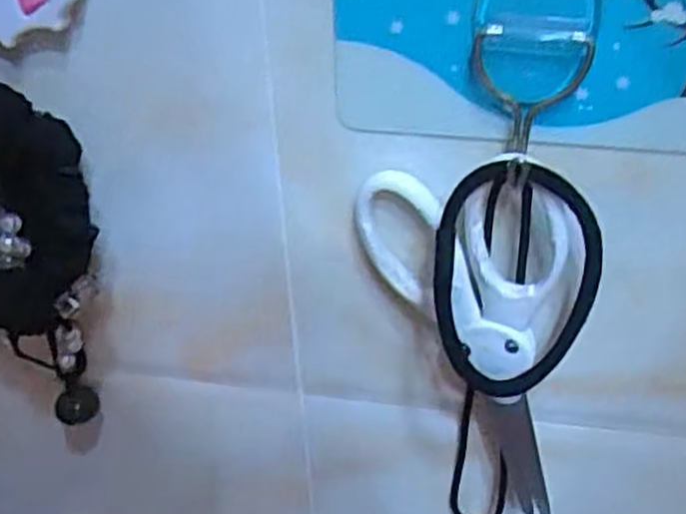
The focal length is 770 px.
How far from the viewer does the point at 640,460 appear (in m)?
0.25

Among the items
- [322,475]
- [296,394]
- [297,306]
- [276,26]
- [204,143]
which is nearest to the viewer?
[276,26]

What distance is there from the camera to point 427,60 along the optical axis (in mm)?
186

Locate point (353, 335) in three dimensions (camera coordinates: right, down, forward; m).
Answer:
(0.004, 0.025, 0.247)

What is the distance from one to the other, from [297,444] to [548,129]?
15.8 centimetres

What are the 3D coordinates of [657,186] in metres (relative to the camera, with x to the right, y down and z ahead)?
(0.080, -0.018, 0.194)

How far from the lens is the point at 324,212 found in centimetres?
21.6

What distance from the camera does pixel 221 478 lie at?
12.17 inches

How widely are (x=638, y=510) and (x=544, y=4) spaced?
185mm

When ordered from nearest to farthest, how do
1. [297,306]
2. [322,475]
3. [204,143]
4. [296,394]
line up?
[204,143] < [297,306] < [296,394] < [322,475]

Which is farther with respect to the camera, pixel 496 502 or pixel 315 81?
pixel 496 502

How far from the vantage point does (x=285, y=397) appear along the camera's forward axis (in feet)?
0.89

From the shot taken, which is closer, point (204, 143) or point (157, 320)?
point (204, 143)

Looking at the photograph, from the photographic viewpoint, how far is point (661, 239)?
0.665 feet

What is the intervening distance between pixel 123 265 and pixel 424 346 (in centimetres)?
9.9

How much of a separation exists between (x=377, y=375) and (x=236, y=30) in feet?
0.39

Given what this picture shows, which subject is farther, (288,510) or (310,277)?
(288,510)

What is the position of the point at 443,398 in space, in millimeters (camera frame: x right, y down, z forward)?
(33, 47, 253)

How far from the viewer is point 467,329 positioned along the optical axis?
0.704ft

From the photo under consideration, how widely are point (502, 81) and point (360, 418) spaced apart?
0.14m

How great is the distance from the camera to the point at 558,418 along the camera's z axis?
0.815 feet

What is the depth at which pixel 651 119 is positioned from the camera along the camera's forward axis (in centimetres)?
18.3

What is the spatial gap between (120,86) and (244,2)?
1.80 inches
